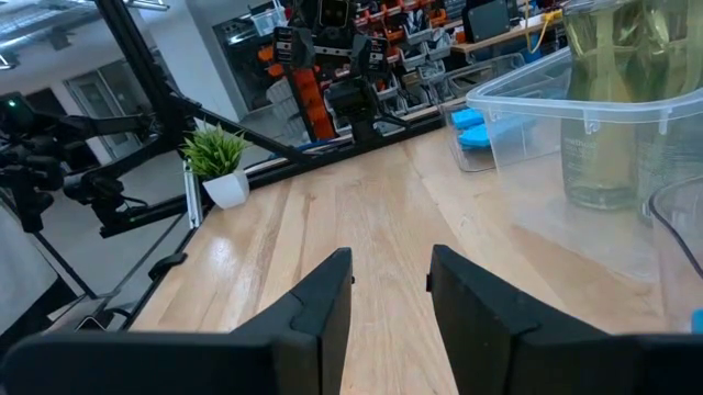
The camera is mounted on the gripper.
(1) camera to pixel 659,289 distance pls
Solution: 9.8 inches
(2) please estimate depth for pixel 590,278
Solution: 11.0 inches
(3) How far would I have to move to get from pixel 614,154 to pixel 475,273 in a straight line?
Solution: 8.8 inches
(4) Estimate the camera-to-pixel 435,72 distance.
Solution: 109.8 inches
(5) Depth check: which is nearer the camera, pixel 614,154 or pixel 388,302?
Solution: pixel 614,154
